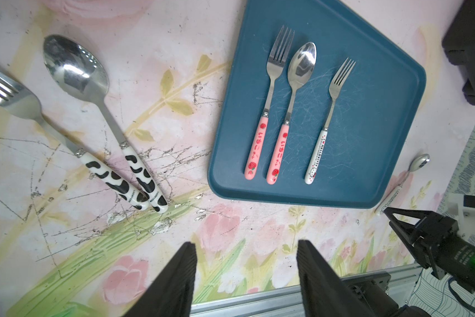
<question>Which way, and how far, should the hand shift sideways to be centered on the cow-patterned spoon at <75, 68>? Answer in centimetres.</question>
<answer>left: 14.2 cm</answer>
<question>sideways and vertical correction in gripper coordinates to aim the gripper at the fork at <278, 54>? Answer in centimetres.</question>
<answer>right: 3.9 cm and up: 7.8 cm</answer>
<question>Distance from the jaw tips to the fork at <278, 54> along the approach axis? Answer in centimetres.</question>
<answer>19.2 cm</answer>
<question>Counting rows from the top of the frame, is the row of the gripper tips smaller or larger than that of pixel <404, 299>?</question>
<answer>smaller</answer>
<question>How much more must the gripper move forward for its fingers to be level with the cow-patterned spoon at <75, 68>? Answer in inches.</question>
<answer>4.0 in</answer>
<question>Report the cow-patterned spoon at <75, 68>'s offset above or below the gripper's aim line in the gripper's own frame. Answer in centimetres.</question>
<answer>up: 7.2 cm</answer>
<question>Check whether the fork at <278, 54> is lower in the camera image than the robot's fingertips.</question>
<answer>no</answer>
